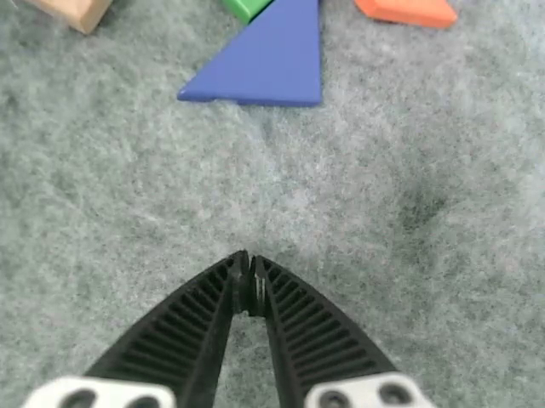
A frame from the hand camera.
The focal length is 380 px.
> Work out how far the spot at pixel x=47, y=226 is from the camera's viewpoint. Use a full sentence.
Relative to the camera, the spot at pixel x=47, y=226 sits at a depth of 12.3cm.
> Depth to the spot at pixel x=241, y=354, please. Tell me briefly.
The spot at pixel x=241, y=354 is at a depth of 13.3cm.
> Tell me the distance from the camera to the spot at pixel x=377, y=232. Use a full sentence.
In this image, the depth of the spot at pixel x=377, y=232 is roughly 14.4cm.
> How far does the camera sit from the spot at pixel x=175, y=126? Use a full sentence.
The range from the camera to the spot at pixel x=175, y=126 is 13.1cm.
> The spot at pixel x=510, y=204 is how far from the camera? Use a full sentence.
In this image, the depth of the spot at pixel x=510, y=204 is roughly 15.4cm.
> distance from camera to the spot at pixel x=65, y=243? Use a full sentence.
From the lens, the spot at pixel x=65, y=243 is about 12.3cm away.
